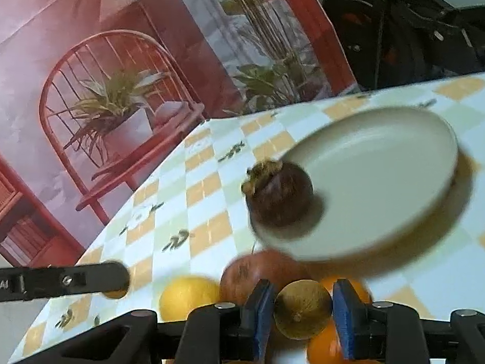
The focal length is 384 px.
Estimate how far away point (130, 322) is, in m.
0.08
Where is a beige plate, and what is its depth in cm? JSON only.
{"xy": [385, 170], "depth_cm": 32.8}
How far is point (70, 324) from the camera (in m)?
0.39
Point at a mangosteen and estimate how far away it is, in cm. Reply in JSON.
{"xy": [282, 193], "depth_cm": 30.4}
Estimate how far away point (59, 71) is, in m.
0.77
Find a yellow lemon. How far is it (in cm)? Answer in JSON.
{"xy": [186, 296], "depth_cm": 24.9}
